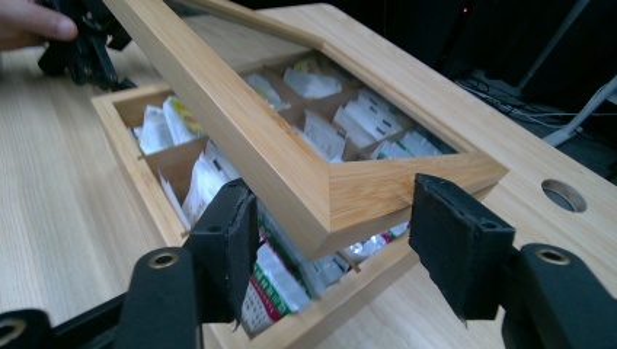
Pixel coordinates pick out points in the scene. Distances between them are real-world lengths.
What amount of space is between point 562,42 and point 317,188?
7.031ft

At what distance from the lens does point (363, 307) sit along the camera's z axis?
233 millimetres

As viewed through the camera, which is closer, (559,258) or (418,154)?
(559,258)

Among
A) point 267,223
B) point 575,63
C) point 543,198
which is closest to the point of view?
point 267,223

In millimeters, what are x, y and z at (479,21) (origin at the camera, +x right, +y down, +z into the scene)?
(832, -744, 1523)

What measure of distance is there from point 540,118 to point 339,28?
1683 millimetres

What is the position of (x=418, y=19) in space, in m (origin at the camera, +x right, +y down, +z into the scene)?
(0.534, -0.749, 1.522)

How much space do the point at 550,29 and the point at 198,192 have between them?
215.0 cm

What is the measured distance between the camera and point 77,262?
0.227 metres

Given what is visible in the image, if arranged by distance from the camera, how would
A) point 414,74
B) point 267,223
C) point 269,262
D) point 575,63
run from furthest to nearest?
point 575,63
point 414,74
point 267,223
point 269,262

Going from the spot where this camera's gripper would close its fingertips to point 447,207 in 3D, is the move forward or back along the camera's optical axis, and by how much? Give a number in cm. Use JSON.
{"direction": "back", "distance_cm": 3.2}

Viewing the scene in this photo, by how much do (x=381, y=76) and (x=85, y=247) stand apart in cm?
42.7

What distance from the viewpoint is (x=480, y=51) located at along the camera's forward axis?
1770 millimetres

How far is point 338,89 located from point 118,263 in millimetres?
239

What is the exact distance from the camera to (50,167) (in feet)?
0.919

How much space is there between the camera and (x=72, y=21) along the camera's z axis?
29.0 cm

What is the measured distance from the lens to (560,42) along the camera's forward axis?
163.5cm

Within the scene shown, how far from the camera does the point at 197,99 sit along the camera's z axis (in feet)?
0.398

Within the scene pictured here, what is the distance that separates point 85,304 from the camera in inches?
8.26

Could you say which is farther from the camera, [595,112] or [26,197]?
[595,112]

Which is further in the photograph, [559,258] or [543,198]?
[543,198]

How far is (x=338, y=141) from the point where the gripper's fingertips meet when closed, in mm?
140

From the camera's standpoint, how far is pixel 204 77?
0.126 m

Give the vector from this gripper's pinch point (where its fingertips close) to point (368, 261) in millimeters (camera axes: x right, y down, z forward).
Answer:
(26, 43, 66)

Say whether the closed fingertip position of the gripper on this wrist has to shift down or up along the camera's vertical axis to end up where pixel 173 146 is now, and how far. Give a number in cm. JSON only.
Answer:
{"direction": "up", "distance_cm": 2.6}

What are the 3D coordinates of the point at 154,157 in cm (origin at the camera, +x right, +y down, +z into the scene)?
(-10.3, -1.1, 21.3)

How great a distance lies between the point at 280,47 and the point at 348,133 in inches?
5.13
